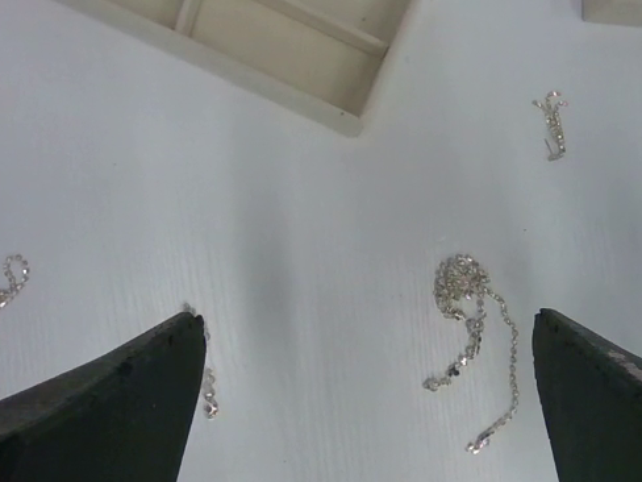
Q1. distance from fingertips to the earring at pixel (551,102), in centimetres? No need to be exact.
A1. About 24 cm from the earring at pixel (551,102).

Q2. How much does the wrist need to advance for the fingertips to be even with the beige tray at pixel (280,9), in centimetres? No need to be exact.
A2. 22 cm forward.

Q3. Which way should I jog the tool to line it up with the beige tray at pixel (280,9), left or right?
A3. Left, I think.

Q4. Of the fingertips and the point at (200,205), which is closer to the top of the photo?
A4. The point at (200,205) is nearer the top of the photo than the fingertips.

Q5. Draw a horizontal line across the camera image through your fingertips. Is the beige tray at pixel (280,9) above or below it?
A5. In the camera image, the beige tray at pixel (280,9) is above the fingertips.

